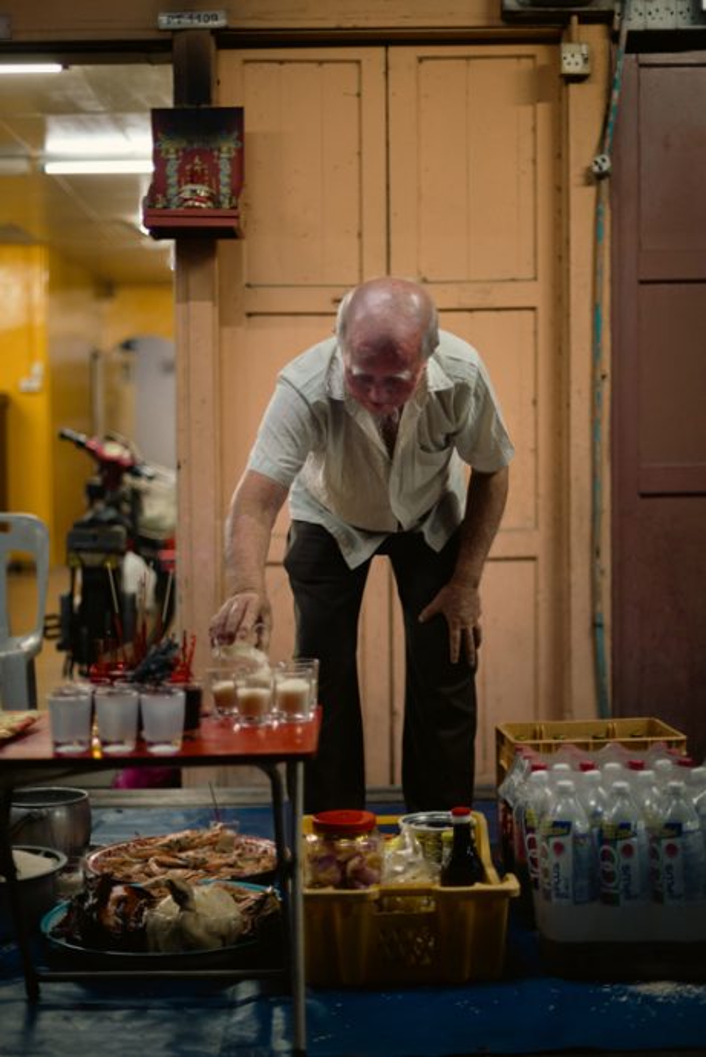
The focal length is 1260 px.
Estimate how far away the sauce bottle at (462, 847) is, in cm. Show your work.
Edges: (463, 807), (462, 886)
True span ~ 17.6 cm
Apparent span = sqrt((463 - 462)**2 + (886 - 807)**2) = 79 px
Depth = focal length * true span / apparent span = 1260 * 17.6 / 79 = 280.7 cm
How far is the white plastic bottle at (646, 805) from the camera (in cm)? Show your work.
Edges: (634, 773), (653, 828)
True span ~ 13.4 cm
Apparent span = sqrt((653 - 634)**2 + (828 - 773)**2) = 58 px
Depth = focal length * true span / apparent span = 1260 * 13.4 / 58 = 291.1 cm
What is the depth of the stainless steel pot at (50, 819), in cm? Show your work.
Edges: (9, 824), (92, 824)
True span ~ 22.7 cm
Apparent span = 92 - 9 = 83 px
Depth = focal length * true span / apparent span = 1260 * 22.7 / 83 = 344.6 cm
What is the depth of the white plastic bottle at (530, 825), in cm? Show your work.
Edges: (546, 766), (531, 888)
True span ~ 30.8 cm
Apparent span = sqrt((546 - 531)**2 + (888 - 766)**2) = 123 px
Depth = focal length * true span / apparent span = 1260 * 30.8 / 123 = 315.5 cm
